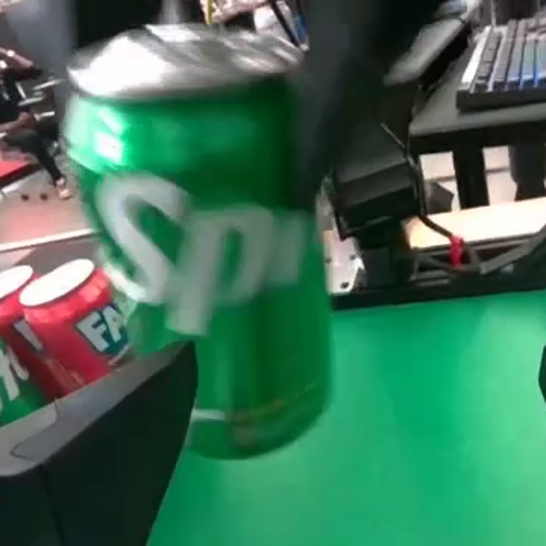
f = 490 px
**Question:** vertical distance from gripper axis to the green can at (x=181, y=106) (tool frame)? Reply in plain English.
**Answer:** Target offset 54 millimeters up.

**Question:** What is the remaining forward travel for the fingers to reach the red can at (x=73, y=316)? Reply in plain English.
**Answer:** Around 211 millimeters to go.

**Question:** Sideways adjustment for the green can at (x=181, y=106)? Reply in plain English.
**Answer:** About 39 millimeters left, I think.

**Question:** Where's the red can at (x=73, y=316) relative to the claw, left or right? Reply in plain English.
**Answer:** Left, I think.

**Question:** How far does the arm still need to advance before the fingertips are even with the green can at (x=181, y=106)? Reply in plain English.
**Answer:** Still 6 millimeters.

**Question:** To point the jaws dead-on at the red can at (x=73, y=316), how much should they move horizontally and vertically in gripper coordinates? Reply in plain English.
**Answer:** You'd move 185 millimeters left and 85 millimeters down.

